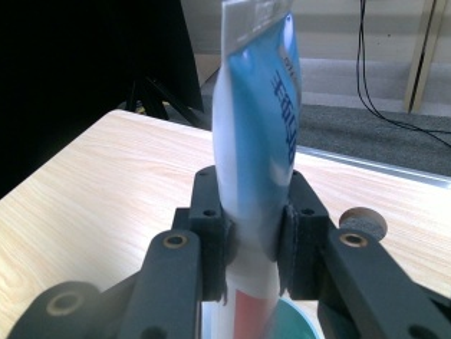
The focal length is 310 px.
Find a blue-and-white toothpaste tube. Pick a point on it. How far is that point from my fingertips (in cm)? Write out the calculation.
Where the fingertips would meet: pixel (242, 190), depth ~ 11.2 cm
Blue-and-white toothpaste tube: pixel (257, 91), depth ~ 6.4 cm
Forward = object depth - fingertip depth = 6.4 - 11.2 = -4.8 cm
Right of the fingertips ~ -0.1 cm
Down from the fingertips ~ -2.3 cm
Total distance = sqrt(forward**2 + right**2 + down**2) = sqrt((-4.8)**2 + (-0.1)**2 + (-2.3)**2) = 5.3 cm
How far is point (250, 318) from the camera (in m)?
0.094
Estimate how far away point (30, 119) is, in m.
1.119
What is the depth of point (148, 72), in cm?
155.8
